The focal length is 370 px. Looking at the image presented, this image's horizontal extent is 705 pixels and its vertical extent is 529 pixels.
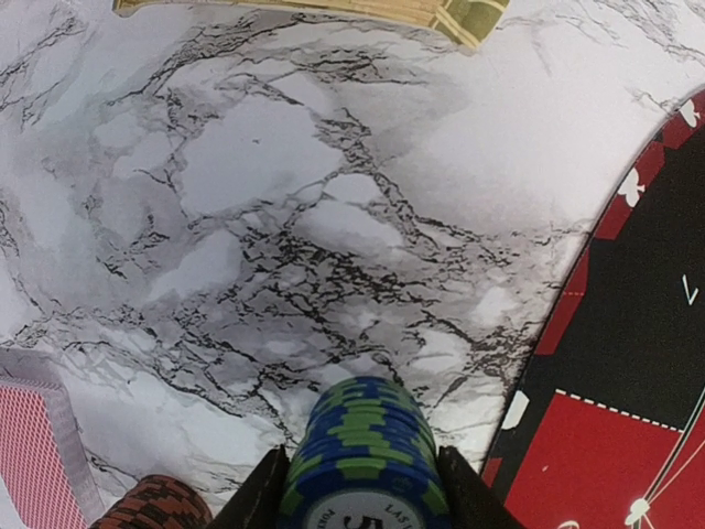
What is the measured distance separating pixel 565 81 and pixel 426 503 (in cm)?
14.7

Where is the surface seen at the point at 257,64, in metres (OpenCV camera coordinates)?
(-0.037, -0.076, 0.118)

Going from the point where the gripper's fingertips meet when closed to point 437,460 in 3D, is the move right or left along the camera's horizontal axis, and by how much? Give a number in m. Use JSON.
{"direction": "right", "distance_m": 0.020}

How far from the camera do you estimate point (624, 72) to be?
4.50 inches

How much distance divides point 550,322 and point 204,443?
137mm

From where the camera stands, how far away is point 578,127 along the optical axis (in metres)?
0.12

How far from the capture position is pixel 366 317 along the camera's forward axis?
0.12 meters

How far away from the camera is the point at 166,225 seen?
0.399ft

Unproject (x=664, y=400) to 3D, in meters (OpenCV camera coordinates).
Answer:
(0.134, 0.056, 0.119)

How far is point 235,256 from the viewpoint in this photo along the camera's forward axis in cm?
12.2

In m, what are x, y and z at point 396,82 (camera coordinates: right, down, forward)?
(0.013, -0.066, 0.117)

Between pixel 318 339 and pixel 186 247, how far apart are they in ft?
0.19

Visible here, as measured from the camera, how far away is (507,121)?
4.62 inches

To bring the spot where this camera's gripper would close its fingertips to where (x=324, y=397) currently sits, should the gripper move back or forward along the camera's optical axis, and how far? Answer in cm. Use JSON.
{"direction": "forward", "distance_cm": 2.7}

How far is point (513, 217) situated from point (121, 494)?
0.21 m

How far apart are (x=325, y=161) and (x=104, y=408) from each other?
0.14 m

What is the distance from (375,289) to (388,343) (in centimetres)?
1.9

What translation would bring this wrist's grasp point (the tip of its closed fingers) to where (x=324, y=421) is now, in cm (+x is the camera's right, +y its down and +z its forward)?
(-1.0, -1.3, 0.1)

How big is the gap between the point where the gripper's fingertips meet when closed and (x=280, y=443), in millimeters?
45

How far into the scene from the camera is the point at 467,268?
0.12 meters

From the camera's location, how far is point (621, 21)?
0.370ft

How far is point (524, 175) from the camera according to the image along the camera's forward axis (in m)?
0.12
